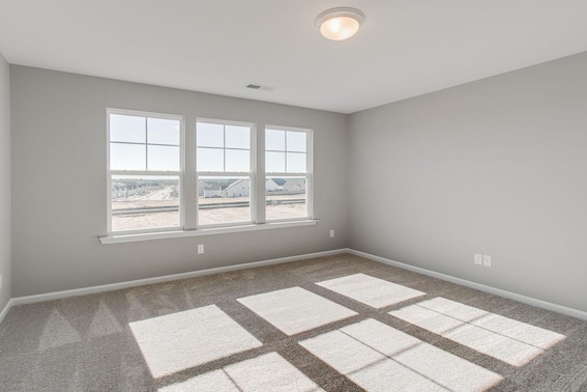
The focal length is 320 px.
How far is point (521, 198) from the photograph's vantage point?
11.5 feet

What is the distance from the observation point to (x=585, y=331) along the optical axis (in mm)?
2843

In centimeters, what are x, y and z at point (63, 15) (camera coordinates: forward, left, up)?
(222, 165, 130)

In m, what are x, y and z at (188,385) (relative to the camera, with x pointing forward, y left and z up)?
(2.04, 0.66, -1.19)

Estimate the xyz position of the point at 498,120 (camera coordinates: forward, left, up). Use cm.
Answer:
(363, -227, 84)

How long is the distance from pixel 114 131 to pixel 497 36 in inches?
157

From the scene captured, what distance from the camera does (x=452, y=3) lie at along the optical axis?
2150 millimetres

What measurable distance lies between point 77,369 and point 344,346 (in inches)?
74.6

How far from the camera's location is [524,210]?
11.4ft

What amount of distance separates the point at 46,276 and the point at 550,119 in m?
5.39

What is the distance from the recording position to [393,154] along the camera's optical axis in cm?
488

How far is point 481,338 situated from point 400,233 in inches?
87.5

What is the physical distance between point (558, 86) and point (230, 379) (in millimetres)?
3847

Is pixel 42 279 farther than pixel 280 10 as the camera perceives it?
Yes

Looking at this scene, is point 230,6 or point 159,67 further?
point 159,67

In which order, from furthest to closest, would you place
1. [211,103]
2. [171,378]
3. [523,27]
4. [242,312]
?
1. [211,103]
2. [242,312]
3. [523,27]
4. [171,378]

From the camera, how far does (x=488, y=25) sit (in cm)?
246

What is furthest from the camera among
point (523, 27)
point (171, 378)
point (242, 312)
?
point (242, 312)

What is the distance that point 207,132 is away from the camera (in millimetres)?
4372

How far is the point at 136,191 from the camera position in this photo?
389cm

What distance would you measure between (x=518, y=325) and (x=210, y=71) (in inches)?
150

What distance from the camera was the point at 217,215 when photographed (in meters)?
4.51

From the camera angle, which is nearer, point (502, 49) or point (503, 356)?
point (503, 356)
